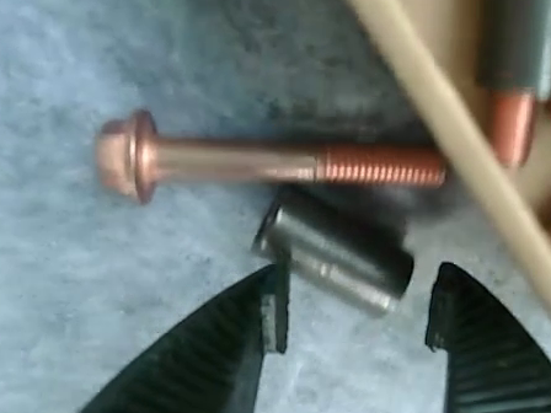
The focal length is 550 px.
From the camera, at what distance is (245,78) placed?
0.12 meters

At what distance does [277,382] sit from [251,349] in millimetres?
47

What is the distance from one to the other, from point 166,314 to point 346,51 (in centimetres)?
7.9

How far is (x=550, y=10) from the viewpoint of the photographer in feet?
0.32

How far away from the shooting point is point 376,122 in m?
0.12

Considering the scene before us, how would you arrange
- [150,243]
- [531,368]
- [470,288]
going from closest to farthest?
[531,368], [470,288], [150,243]

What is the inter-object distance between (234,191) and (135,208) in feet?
0.08

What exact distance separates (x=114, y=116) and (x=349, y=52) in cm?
5.3

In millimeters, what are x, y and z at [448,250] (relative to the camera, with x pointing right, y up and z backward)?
(41, -11, -130)

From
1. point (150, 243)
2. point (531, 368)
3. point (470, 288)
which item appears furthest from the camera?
point (150, 243)

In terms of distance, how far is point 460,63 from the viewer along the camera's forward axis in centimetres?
11.4

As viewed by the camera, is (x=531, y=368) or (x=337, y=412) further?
(x=337, y=412)

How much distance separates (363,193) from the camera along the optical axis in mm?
126

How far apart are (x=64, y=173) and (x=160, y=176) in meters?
0.02

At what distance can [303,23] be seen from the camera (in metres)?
0.11

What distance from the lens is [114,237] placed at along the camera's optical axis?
0.448ft

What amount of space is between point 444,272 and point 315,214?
0.03 metres

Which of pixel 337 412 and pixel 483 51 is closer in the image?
pixel 483 51

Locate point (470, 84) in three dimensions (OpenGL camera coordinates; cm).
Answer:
(4.2, 2.6, -11.6)

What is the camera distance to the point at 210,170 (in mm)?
120

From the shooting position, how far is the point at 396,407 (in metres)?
0.15

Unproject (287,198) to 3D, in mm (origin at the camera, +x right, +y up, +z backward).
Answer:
(3, 2, -126)

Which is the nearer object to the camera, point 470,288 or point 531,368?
point 531,368
